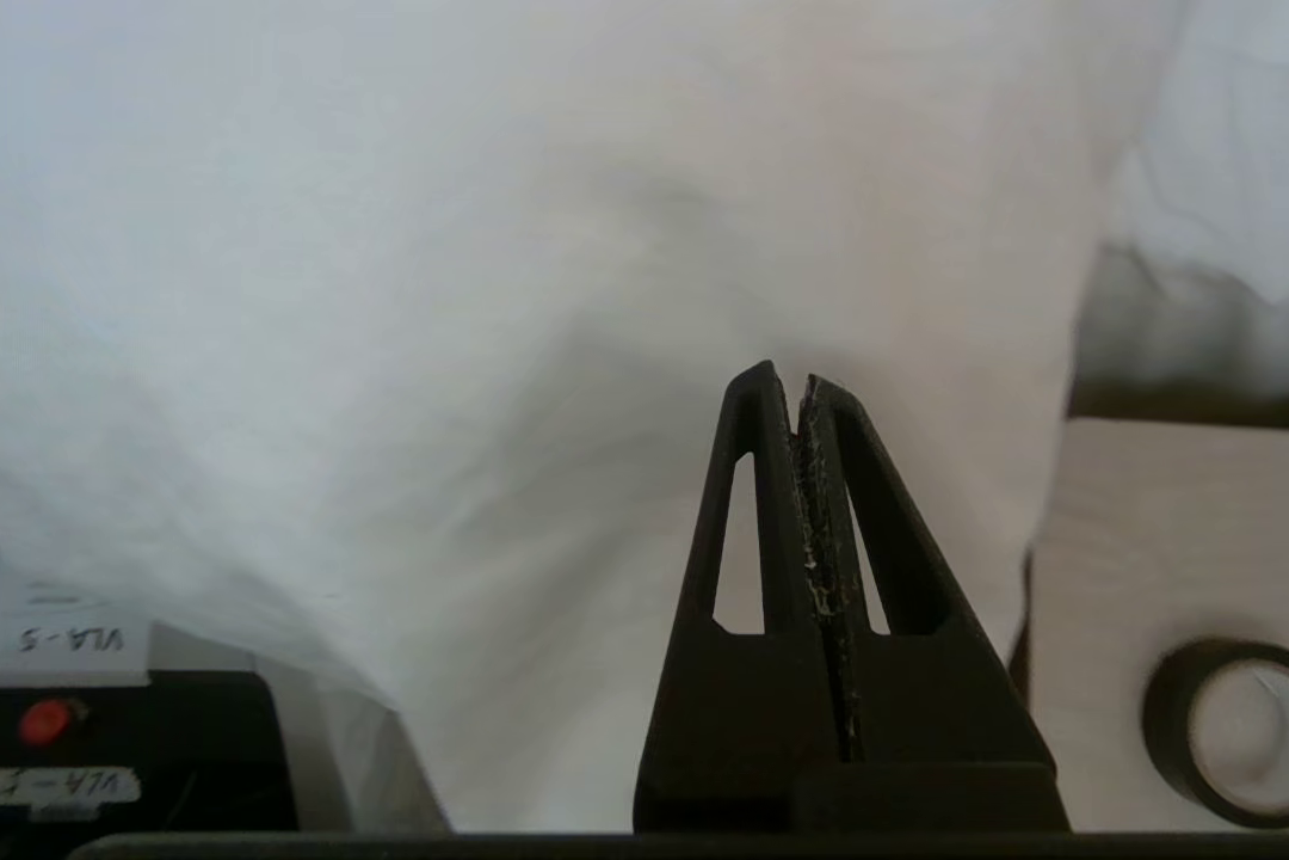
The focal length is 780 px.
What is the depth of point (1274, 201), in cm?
23.0
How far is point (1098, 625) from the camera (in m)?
0.254
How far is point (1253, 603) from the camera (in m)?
0.257
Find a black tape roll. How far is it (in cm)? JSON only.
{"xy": [1191, 667], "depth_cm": 24.4}
